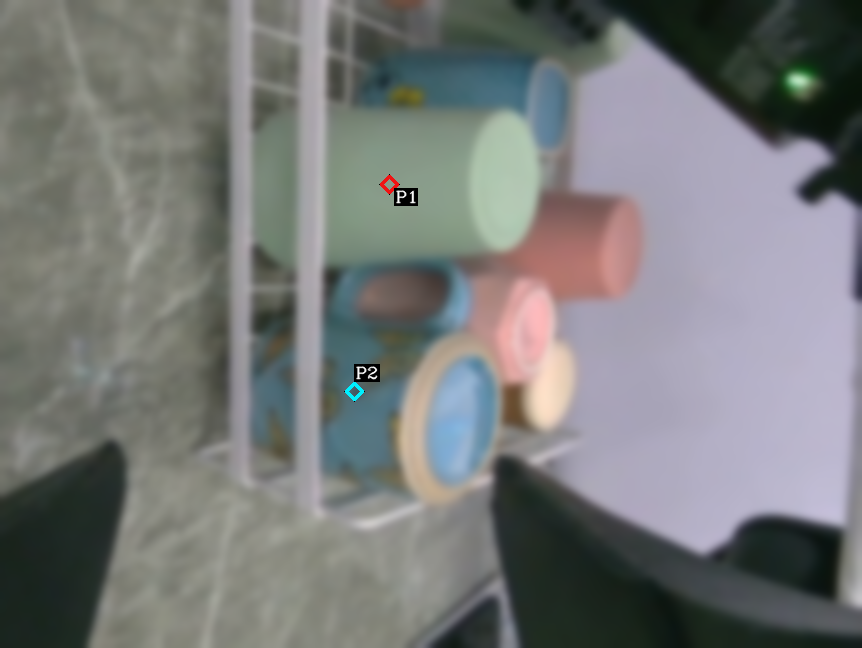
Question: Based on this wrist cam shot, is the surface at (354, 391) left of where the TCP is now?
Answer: no

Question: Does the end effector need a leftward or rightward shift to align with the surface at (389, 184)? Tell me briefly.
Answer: From what I can see, right.

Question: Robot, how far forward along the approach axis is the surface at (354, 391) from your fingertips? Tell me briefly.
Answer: About 11.6cm.

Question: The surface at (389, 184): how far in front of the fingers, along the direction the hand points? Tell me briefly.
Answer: Around 17.5cm forward.

